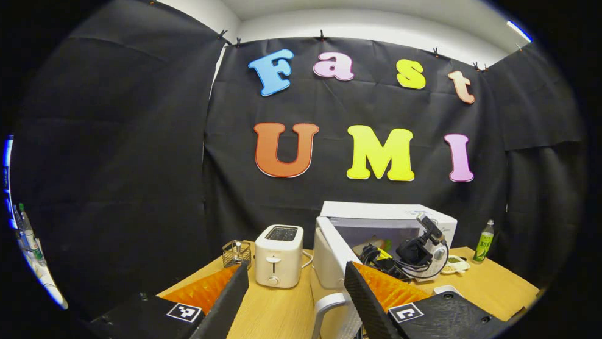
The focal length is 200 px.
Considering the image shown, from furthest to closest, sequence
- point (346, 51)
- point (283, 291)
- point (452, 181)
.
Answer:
point (346, 51) > point (452, 181) > point (283, 291)

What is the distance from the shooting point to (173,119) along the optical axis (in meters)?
0.706

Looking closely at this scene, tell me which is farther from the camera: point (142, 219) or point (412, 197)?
point (412, 197)

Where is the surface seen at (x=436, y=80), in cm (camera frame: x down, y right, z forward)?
(-61.2, 79.1, 82.9)

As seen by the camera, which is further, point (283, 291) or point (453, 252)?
point (453, 252)

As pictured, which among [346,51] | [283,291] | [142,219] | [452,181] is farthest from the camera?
[346,51]

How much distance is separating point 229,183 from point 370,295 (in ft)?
2.856

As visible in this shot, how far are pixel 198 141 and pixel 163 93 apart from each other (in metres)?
0.325

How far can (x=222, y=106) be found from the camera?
2.983 ft

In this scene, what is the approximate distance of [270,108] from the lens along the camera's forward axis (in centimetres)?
93.1

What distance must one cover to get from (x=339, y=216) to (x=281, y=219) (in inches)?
17.30

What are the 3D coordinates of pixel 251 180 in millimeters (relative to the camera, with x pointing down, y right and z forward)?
(55, -228, 884)

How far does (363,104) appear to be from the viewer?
0.889m

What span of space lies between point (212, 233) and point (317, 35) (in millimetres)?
1454

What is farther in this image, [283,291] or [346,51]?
[346,51]

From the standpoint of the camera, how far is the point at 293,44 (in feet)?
3.103

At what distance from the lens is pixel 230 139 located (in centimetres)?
89.3

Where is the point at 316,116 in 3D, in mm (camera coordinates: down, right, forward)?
(-294, 75, 911)

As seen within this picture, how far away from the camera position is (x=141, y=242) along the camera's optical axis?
1.774 feet

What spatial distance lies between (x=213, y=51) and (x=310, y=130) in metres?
0.791

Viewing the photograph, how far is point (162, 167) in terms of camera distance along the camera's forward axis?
669 mm

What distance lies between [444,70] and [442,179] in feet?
2.586

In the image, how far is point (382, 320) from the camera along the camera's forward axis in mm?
57
